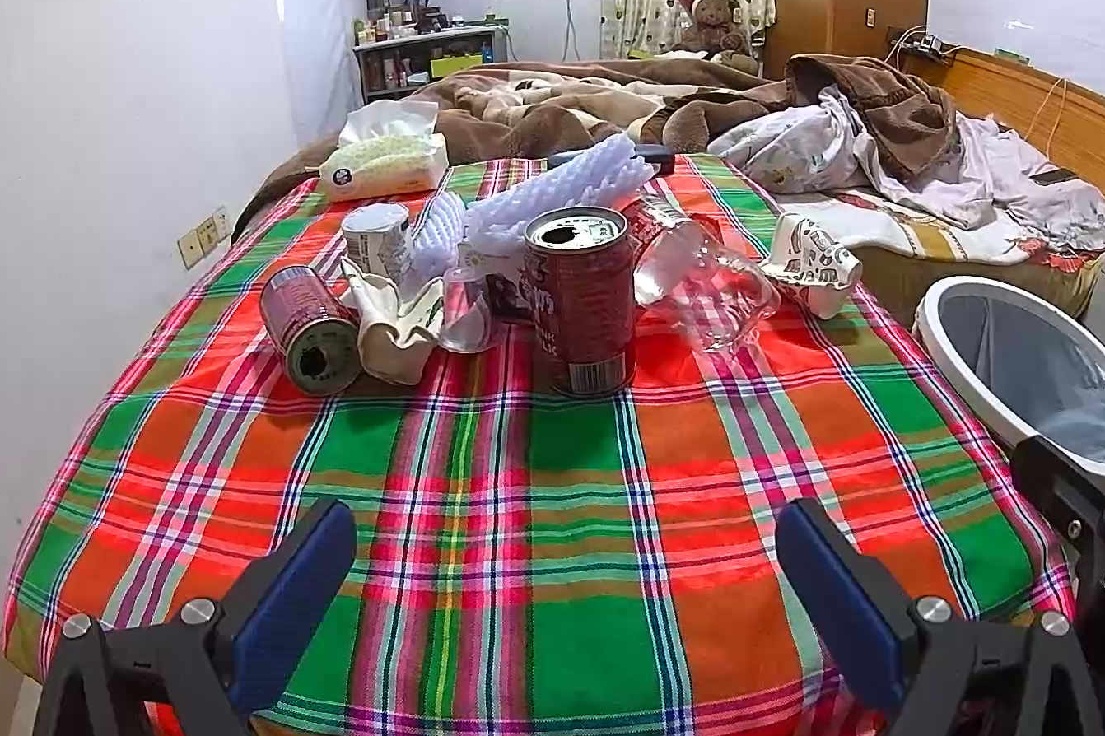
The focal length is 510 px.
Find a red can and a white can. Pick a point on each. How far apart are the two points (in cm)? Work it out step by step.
Red can: at (580, 256), depth: about 21.2 cm
White can: at (375, 230), depth: about 29.7 cm
Offset in the image plane: about 13.3 cm
Depth offset = 29.7 - 21.2 = 8.5 cm
Distance = sqrt(offset in the image plane^2 + depth offset^2) = sqrt(13.3^2 + 8.5^2) = 15.8 cm
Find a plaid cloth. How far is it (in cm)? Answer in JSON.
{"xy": [566, 620], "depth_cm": 15.9}
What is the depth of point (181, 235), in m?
1.055
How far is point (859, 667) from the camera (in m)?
0.063
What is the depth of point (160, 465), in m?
0.209
